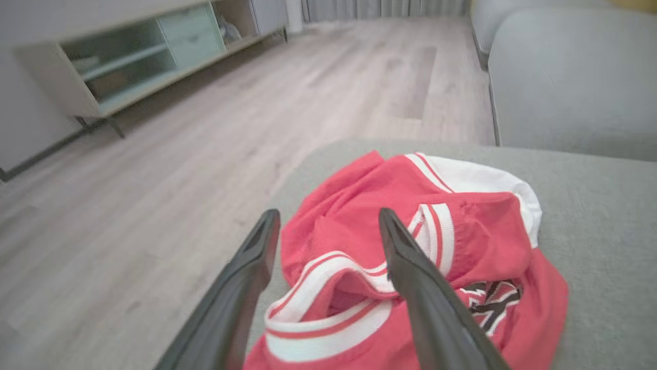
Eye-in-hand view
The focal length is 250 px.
Check whether the surface at (245,17) lies at a greater depth than the surface at (204,143). Format: JSON Answer: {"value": true}
Which object has the greater depth, the surface at (218,12) or the surface at (570,352)? Format: JSON Answer: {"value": "surface at (218,12)"}
Compute the depth of the surface at (117,113) in camera coordinates. I need it in feet. Format: JSON Answer: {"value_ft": 5.3}
I'm checking: the surface at (442,239) further than 0.4 feet from the camera? Format: JSON Answer: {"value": true}
The surface at (369,51) closer than 10 feet to the lens? Format: JSON Answer: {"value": true}
From the surface at (117,113), how far is the surface at (442,239)? I need it in feet. Format: JSON Answer: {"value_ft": 7.0}
